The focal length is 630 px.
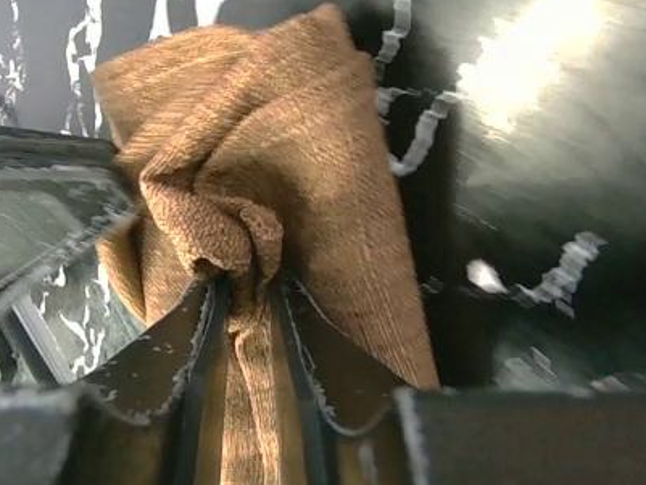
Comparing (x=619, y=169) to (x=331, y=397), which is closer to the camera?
(x=331, y=397)

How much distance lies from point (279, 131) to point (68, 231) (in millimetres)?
49

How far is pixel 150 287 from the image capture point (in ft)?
0.497

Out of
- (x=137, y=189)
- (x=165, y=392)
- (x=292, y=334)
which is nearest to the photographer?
(x=165, y=392)

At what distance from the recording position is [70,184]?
123mm

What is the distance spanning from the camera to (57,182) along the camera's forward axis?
0.122m

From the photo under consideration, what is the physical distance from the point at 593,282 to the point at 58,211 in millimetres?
102

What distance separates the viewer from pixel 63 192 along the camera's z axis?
12.2 cm

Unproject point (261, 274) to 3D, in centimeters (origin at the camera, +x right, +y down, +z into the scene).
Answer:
(-1.3, 0.6, 12.8)

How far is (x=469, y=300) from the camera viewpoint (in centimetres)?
13.5

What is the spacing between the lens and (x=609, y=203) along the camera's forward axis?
111 mm

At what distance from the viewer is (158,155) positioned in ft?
0.411

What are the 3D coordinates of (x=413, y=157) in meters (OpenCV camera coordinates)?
(0.019, -0.018, 0.133)

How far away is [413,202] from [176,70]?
0.189 ft

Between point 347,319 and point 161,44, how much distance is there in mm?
72

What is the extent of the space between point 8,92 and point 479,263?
0.216m

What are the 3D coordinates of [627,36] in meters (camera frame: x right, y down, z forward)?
(0.048, -0.032, 0.101)

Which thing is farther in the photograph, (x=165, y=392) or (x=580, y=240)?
(x=580, y=240)

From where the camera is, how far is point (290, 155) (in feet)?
0.394

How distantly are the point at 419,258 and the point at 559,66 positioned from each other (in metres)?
0.049

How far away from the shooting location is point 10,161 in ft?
0.405

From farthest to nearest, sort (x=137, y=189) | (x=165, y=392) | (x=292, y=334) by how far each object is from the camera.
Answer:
(x=137, y=189) > (x=292, y=334) > (x=165, y=392)

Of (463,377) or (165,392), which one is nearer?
(165,392)
